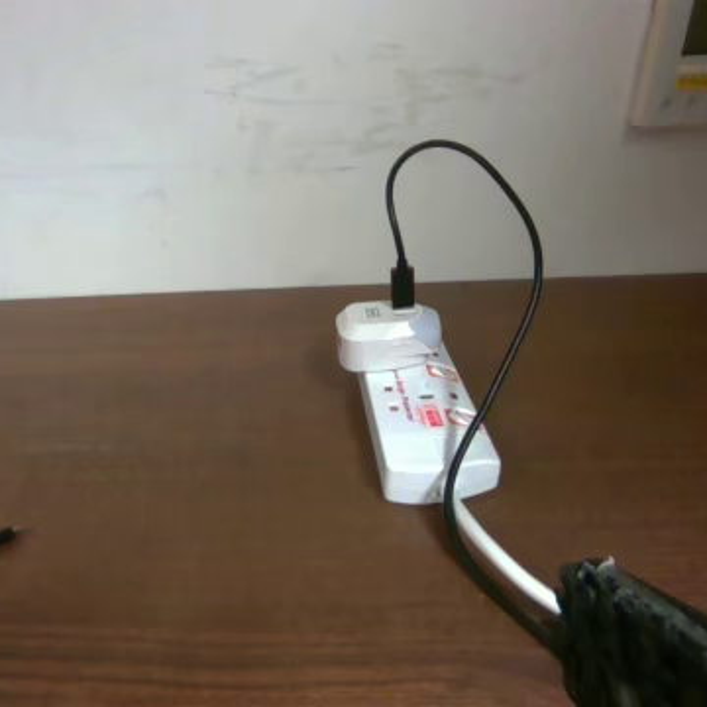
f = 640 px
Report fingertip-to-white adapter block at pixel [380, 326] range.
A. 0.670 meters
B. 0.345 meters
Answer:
B. 0.345 meters
